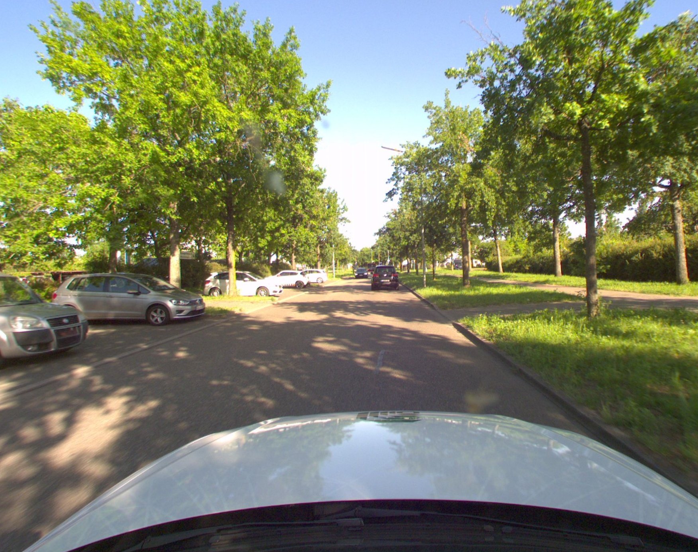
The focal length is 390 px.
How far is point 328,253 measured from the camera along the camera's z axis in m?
52.1

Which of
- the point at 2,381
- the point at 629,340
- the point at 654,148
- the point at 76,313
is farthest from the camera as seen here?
the point at 76,313

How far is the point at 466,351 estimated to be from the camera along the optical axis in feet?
22.1

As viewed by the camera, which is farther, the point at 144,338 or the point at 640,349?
the point at 144,338

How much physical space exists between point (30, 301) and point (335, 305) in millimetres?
9144

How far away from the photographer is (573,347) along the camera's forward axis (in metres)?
5.45

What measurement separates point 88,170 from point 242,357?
8.10m

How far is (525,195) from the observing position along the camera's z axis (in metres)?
18.1

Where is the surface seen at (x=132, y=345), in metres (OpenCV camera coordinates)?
(-4.75, 1.51, 9.07)

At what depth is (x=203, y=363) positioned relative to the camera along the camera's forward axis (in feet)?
22.4

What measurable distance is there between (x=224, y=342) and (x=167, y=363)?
5.82 ft

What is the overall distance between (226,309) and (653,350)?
12839mm

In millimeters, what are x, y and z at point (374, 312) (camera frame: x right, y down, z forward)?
(865, 1182, 12669)

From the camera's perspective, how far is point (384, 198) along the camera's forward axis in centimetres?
2010

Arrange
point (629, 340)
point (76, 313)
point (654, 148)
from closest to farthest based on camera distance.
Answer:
point (629, 340)
point (654, 148)
point (76, 313)

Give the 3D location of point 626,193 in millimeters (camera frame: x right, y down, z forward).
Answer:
(13827, -4033, 17908)

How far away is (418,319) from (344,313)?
2763 mm

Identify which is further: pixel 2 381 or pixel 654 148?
pixel 654 148

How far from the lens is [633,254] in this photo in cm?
2221

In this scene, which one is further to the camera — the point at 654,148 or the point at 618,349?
the point at 654,148

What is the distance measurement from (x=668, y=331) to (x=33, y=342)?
35.7ft

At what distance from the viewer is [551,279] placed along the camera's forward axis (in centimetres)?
2125

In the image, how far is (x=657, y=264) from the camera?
1940 centimetres
